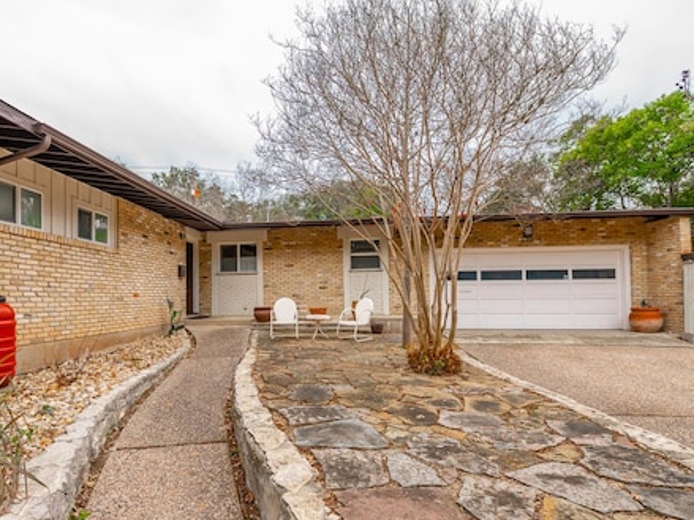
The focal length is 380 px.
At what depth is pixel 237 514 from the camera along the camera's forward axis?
2.03 m

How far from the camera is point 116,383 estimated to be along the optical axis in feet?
12.0

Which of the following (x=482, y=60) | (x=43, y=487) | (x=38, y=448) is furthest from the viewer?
(x=482, y=60)

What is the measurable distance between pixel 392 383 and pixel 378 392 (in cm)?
40

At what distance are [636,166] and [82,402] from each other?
17.7 metres

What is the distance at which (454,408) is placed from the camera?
10.2ft

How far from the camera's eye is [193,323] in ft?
28.7

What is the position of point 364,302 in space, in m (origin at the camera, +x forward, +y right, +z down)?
(7.27, 0.27, 0.83)

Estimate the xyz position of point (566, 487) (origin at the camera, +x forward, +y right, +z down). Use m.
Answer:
(1.94, 1.05, 1.12)

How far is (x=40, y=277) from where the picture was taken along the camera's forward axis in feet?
14.5

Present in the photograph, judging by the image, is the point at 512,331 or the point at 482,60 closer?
the point at 482,60

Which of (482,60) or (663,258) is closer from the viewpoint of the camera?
(482,60)

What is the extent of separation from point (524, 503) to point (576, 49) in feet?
13.9

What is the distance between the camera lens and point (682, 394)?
4517mm

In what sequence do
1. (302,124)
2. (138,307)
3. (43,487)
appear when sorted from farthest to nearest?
1. (138,307)
2. (302,124)
3. (43,487)

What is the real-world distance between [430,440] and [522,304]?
27.5 ft

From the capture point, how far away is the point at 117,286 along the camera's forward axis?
6.08m

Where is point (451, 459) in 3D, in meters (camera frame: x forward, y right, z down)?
(2.18, 0.57, 1.14)

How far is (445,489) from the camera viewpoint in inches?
72.4

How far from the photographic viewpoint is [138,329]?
21.5ft

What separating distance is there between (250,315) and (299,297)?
1.43 metres

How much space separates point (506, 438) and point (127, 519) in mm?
2357

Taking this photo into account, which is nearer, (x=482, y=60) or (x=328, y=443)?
(x=328, y=443)
